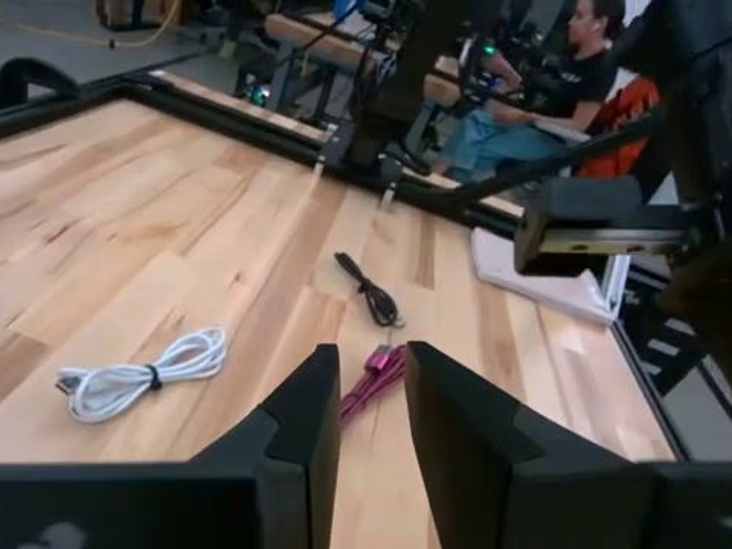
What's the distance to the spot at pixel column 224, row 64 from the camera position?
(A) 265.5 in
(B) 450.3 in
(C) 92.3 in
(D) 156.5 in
(D)

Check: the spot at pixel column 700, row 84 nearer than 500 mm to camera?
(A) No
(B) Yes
(B)

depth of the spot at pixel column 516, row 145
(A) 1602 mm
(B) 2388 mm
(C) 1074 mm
(B)

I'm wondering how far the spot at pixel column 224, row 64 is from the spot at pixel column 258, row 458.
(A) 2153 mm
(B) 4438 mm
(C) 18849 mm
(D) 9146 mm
(B)

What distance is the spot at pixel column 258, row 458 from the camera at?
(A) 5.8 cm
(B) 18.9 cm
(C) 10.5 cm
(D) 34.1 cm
(A)

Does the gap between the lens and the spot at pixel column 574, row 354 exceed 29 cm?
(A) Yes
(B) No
(A)

